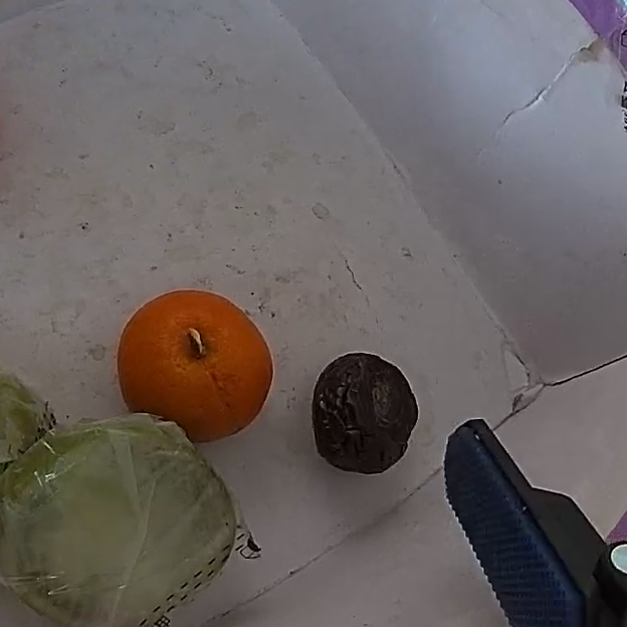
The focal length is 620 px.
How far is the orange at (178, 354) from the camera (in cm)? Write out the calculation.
Real size ≈ 4.4 cm
Endpoints: (123, 327), (265, 397)
Size in the image = sqrt((265 - 123)^2 + (397 - 327)^2) = 158 px
Distance from the camera = focal length * real size / size in the image = 620 * 4.4 / 158 = 17.3 cm
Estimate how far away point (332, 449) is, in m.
0.174
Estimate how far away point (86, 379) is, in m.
0.192
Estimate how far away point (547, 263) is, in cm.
19.3
